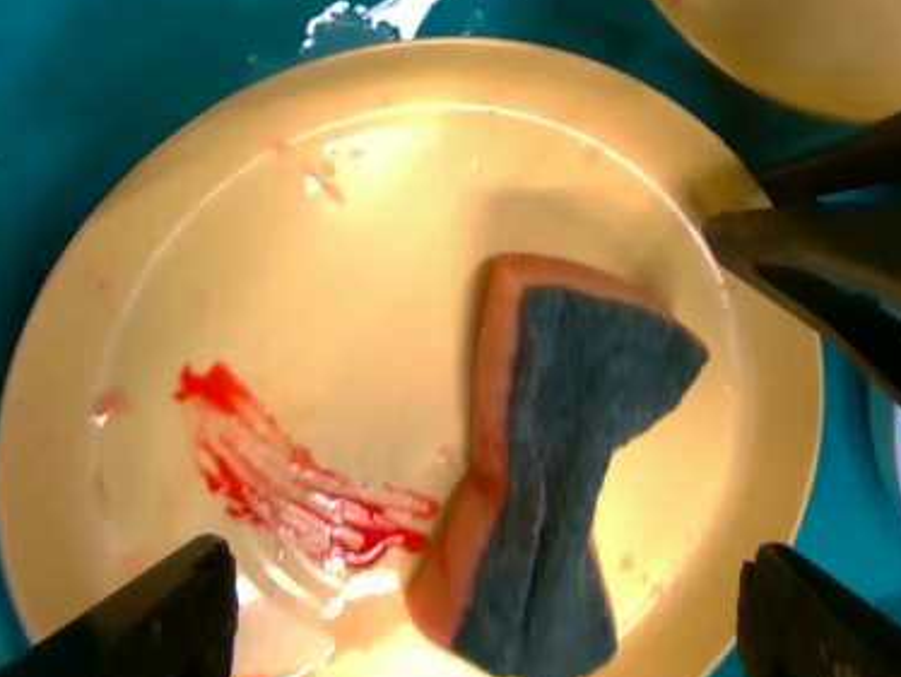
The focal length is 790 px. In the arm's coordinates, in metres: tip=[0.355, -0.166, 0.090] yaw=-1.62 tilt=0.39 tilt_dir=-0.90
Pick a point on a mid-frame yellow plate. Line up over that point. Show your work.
Mid-frame yellow plate: pixel (321, 278)
Spot straight below the gripper: (369, 370)
Offset right in the picture ≈ -0.010 m
Offset up in the picture ≈ 0.023 m
Picture right, in the arm's axes = (cos(yaw), sin(yaw)) = (cos(-1.62), sin(-1.62)) = (-0.049, -0.999)
Picture up, in the arm's axes = (-sin(yaw), cos(yaw)) = (0.999, -0.049)
Move = offset right · picture right + offset up · picture up = -0.010 · (-0.049, -0.999) + 0.023 · (0.999, -0.049) = (0.023, 0.009) m
New position = tip + move = (0.355, -0.166) + (0.023, 0.009) = (0.378, -0.157) m
Length of the move = √(0.023² + 0.009²) = 0.025 m
Already lined up (within 0.02 m)? 0.025 ≥ 0.02, so no
